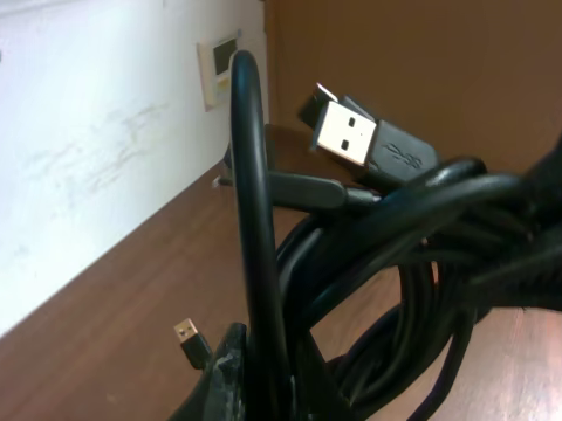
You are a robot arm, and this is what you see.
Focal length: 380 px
Kindly provide the distance between the spot at pixel (x=328, y=29) and the white wall at (x=42, y=176).
Options: 111.2 cm | 61.7 cm
Answer: 61.7 cm
Along the viewing direction, how far away is the spot at pixel (x=412, y=394)?
Options: 30.7 cm | 63.5 cm | 44.2 cm | 91.2 cm
Answer: 44.2 cm
Relative to the camera, is the white wall at (x=42, y=176) farther off than the spot at pixel (x=328, y=29)?
Options: No | Yes
Answer: No
Check: the spot at pixel (x=115, y=84) nearer than 70 cm to camera?
Options: Yes | No
Answer: Yes
